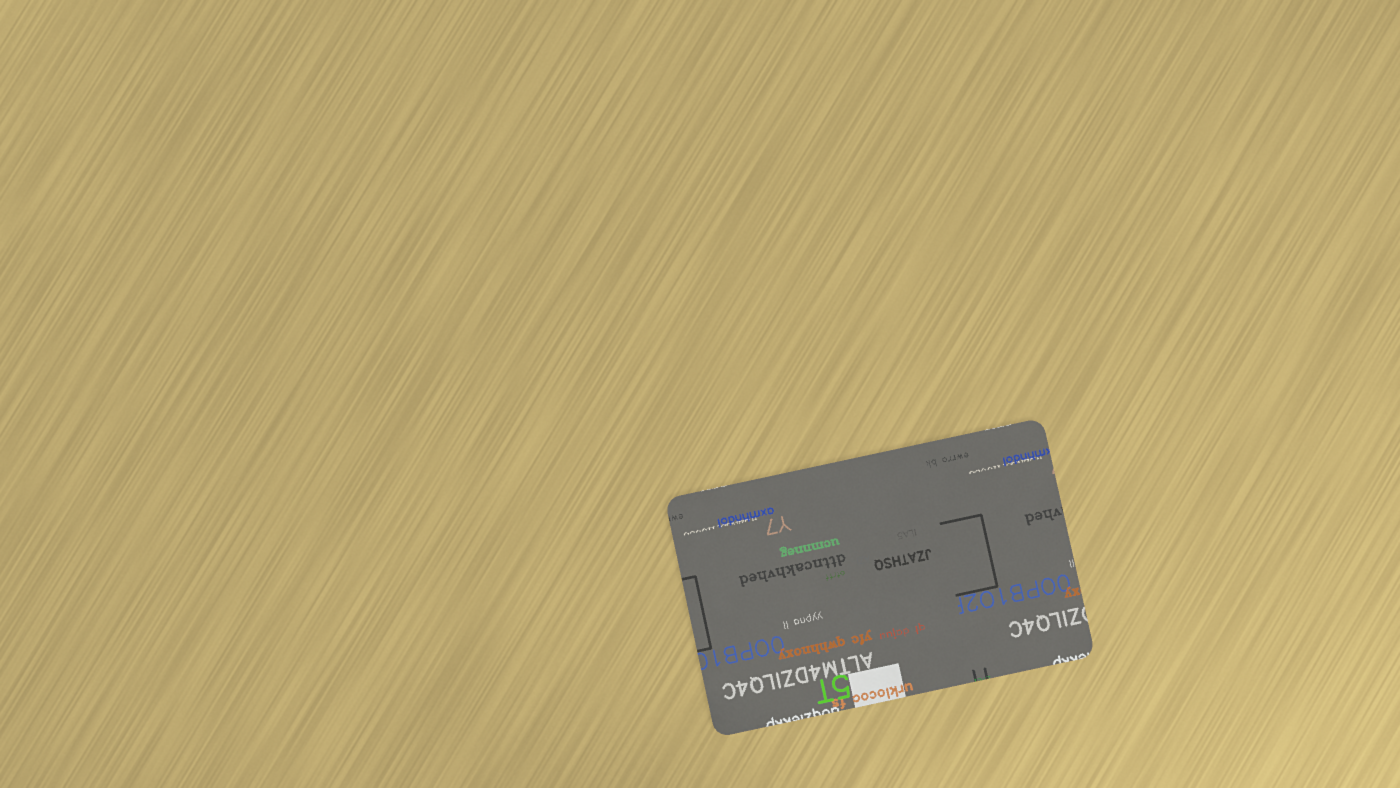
What is the direct line distance between the spot at (863, 463) and the card at pixel (879, 577)?
1.0 in
does the spot at (399, 680) exceed 50 in in distance from the camera
No
I need to know: is the spot at (738, 578) over 16 in from the camera?
Yes
